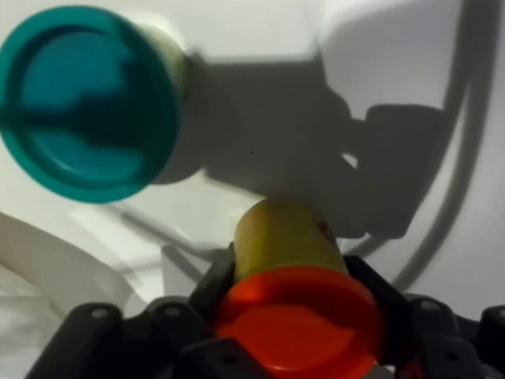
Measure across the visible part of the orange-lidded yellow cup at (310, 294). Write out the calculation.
Real span ~ 4.2 cm
Edge pixels: (235, 278), (378, 310)
Span in the image = sqrt((378 - 235)**2 + (310 - 278)**2) = 147 px
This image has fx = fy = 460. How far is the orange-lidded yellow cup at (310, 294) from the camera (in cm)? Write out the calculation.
Distance = focal length * real span / span in the image = 460 * 4.2 / 147 = 13.1 cm
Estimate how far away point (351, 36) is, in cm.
14.9
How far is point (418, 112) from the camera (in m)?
0.157
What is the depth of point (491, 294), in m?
0.182
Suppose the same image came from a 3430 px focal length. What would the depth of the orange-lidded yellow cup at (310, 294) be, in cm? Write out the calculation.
Distance = focal length * real span / span in the image = 3430 * 4.2 / 147 = 98.0 cm
